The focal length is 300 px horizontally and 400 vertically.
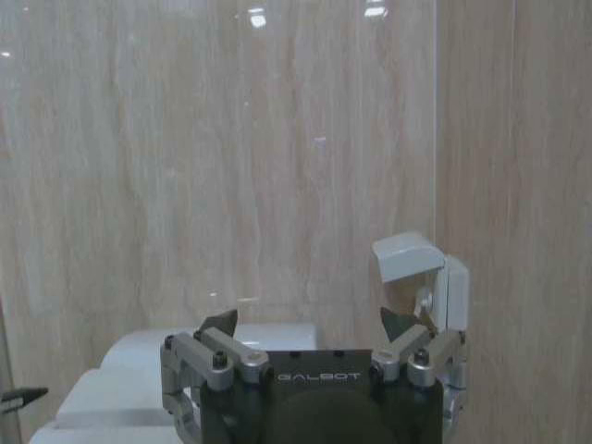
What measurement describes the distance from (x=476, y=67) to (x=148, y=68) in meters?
0.650

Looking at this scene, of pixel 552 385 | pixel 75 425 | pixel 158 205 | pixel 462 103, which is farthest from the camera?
pixel 158 205

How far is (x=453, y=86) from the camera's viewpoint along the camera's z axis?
55.7cm

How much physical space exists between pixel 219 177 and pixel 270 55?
22.5cm

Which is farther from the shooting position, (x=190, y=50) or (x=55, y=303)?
(x=55, y=303)

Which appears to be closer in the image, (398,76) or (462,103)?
(462,103)

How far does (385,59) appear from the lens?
62.6 centimetres

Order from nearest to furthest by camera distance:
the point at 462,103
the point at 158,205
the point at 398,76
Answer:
the point at 462,103 < the point at 398,76 < the point at 158,205

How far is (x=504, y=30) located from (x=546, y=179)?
0.179 metres

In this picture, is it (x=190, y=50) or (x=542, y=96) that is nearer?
(x=542, y=96)

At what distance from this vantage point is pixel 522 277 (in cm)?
39.0

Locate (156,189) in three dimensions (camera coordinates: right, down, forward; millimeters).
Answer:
(-324, -66, 682)

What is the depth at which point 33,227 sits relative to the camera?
715mm

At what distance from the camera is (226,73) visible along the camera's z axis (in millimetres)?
648

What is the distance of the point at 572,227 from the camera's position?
0.313 m

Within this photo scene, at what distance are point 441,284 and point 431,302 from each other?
3.9 cm

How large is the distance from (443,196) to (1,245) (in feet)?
3.375

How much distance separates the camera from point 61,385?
0.745 meters

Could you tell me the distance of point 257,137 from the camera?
0.656 m

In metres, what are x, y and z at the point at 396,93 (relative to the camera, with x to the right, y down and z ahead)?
(0.204, -0.211, 0.630)

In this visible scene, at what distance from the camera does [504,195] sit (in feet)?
1.379

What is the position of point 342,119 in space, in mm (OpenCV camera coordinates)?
(93, -173, 642)

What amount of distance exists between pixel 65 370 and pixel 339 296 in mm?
694
